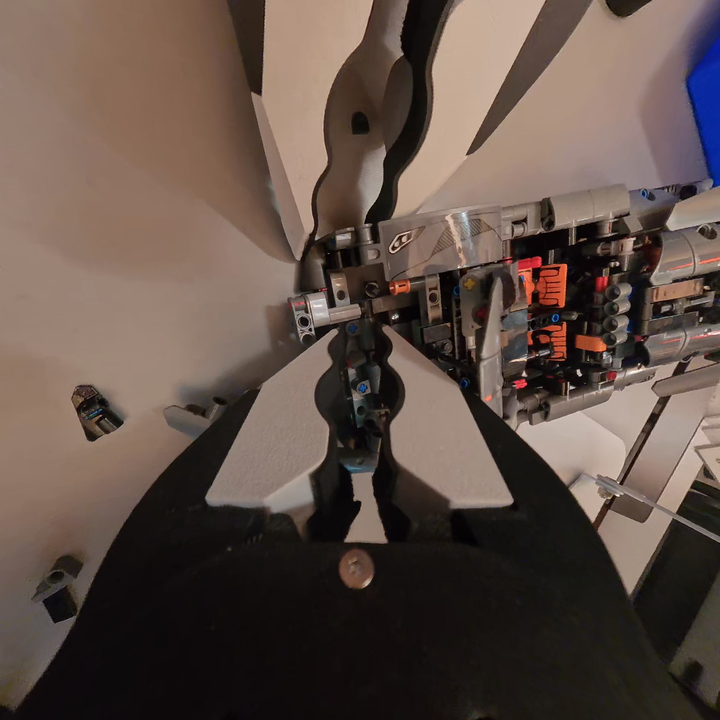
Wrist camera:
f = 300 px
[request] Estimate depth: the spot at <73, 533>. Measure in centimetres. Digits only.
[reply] 13.6
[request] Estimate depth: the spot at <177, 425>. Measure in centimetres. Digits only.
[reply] 12.8
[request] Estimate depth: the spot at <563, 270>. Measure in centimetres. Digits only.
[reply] 16.3
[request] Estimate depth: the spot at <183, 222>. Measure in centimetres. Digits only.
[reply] 12.7
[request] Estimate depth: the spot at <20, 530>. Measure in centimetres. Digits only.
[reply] 12.8
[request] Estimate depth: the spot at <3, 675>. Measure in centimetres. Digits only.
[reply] 13.7
